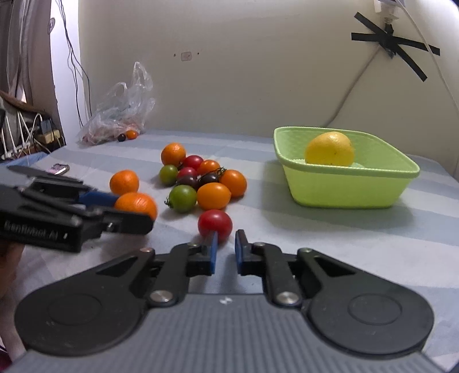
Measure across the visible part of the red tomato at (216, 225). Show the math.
Physical size ≈ 2.7 cm
Opposite edges: (198, 219), (231, 230)
Size in pixels = √((231 - 198)² + (230 - 219)²) = 35 px
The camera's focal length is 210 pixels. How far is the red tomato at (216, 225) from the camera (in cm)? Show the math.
Depth = focal length · physical size / size in pixels = 210 · 2.7 / 35 = 16.2 cm
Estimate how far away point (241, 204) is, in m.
0.227
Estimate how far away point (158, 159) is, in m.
0.378
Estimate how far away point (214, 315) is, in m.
0.046
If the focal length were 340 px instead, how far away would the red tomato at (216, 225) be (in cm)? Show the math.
Depth = focal length · physical size / size in pixels = 340 · 2.7 / 35 = 26.2 cm
